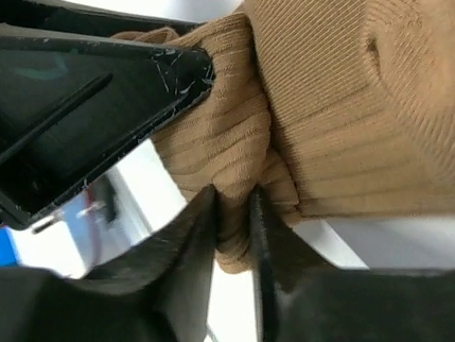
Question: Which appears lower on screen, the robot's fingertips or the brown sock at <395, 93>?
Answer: The robot's fingertips

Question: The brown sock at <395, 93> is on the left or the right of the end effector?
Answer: Right

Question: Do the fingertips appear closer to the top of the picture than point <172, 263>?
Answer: Yes

